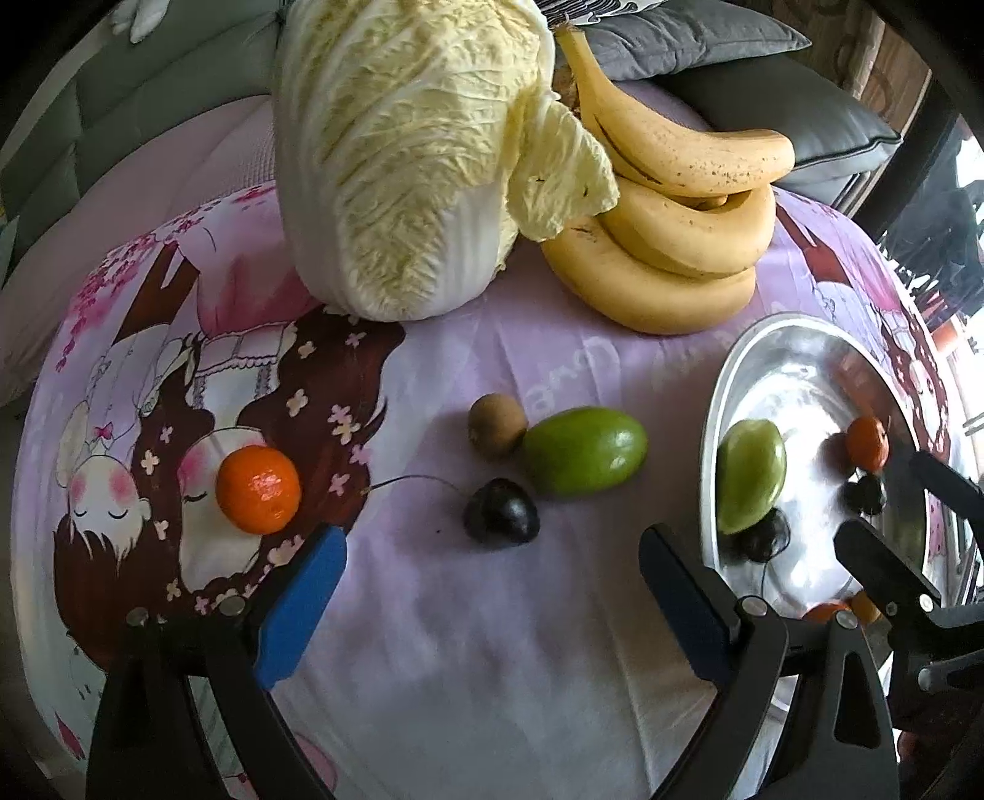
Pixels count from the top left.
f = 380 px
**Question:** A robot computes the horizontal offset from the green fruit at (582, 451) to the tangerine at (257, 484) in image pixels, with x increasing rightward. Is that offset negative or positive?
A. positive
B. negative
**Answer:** B

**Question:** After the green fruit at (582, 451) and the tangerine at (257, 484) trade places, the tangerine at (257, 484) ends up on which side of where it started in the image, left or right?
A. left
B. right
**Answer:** B

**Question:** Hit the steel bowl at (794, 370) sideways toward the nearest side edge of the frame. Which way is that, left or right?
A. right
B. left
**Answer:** A

